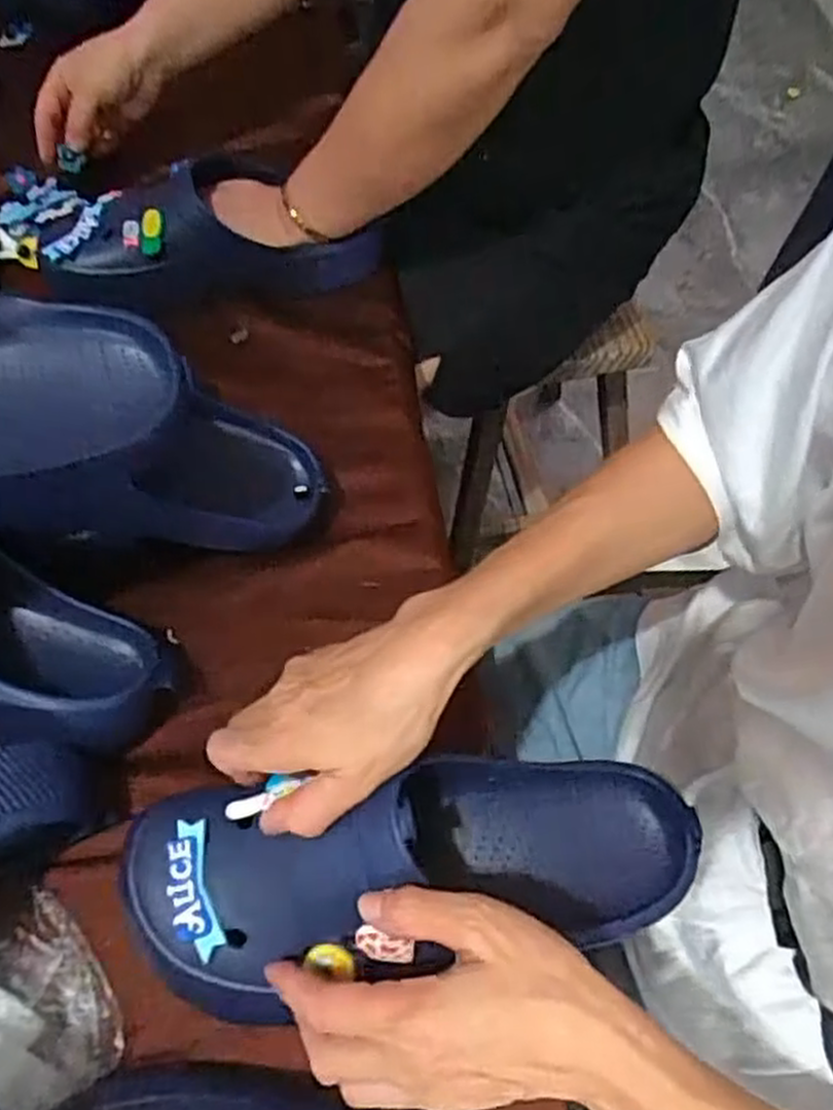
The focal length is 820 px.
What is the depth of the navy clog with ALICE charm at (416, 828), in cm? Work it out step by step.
Opposite edges: (130, 919), (702, 843)
Actual span: about 28.6 cm
Apparent span = sqrt((702 - 130)^2 + (919 - 843)^2) = 577 px
Depth = focal length * actual span / apparent span = 820 * 28.6 / 577 = 40.6 cm
